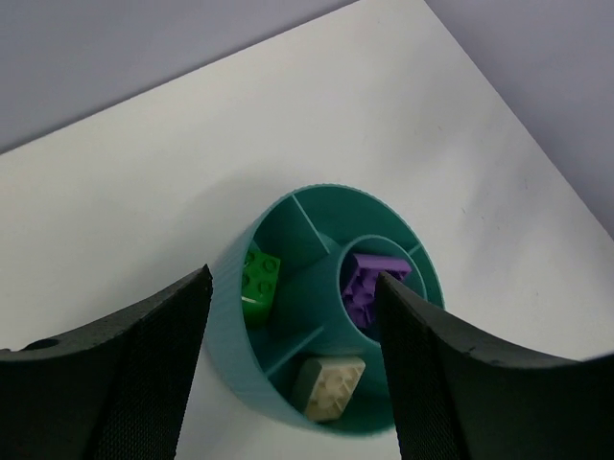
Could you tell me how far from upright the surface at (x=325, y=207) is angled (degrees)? 6 degrees.
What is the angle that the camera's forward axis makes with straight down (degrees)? 37 degrees.
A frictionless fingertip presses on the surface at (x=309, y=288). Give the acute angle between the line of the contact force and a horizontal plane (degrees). 1 degree.
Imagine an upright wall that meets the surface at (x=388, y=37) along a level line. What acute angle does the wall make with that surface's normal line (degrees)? 0 degrees.
